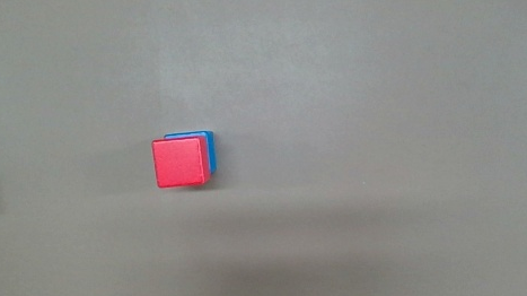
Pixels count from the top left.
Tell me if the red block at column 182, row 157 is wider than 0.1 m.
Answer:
nope
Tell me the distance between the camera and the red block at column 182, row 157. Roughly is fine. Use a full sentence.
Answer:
The photo places the red block at column 182, row 157 at a depth of 0.44 m.
